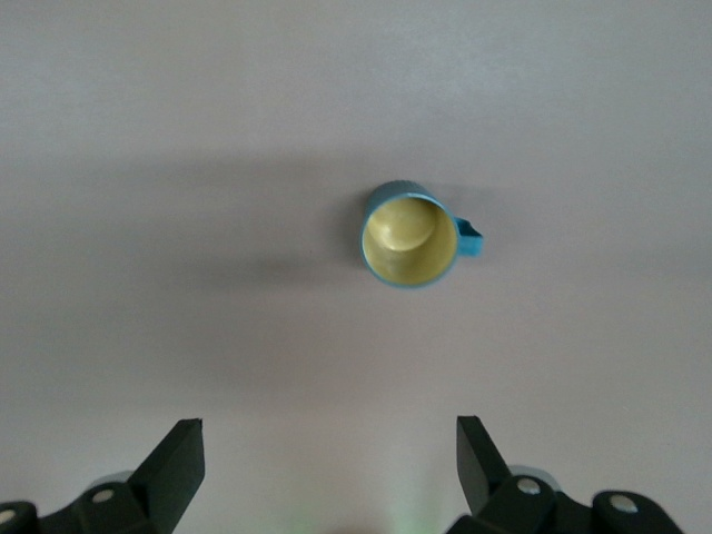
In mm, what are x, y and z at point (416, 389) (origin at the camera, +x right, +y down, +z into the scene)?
(69, 145, 516)

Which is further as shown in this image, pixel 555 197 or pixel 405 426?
pixel 405 426

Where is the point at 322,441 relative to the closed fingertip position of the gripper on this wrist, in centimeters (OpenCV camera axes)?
(-3.6, 16.0, 38.3)

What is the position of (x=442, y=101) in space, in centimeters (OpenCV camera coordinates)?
(7.9, -15.7, 40.4)

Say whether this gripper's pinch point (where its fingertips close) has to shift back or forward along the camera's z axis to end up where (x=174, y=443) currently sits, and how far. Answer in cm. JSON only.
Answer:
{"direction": "back", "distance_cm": 3.3}

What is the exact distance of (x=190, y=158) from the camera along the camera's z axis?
16.86 inches

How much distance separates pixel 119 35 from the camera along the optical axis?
0.391 meters

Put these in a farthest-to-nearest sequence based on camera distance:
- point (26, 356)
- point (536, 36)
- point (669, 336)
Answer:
point (26, 356) > point (669, 336) > point (536, 36)

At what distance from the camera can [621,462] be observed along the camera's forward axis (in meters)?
0.545

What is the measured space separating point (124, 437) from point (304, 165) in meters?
0.427

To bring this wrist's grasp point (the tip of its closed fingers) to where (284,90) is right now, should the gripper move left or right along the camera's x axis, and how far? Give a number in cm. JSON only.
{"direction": "left", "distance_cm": 5.9}

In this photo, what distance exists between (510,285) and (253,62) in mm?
342

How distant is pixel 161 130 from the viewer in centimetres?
42.0

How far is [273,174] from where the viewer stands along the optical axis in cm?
43.2

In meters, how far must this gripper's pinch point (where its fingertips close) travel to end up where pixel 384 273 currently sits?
0.241

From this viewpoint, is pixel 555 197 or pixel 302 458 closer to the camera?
pixel 555 197

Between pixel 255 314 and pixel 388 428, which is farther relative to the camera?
pixel 388 428

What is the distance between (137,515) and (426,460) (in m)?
0.515

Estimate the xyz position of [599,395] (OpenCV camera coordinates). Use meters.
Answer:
(0.288, 0.152, 0.512)

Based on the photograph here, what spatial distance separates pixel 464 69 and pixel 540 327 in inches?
11.26

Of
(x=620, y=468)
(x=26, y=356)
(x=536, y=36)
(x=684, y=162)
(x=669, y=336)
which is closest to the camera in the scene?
(x=536, y=36)

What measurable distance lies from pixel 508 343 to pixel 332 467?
0.920 feet

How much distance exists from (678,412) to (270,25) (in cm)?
62.5

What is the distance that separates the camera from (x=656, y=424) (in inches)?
20.64

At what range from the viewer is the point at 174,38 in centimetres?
39.1

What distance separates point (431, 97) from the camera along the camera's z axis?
15.86 inches

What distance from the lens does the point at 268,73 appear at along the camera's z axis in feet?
1.311
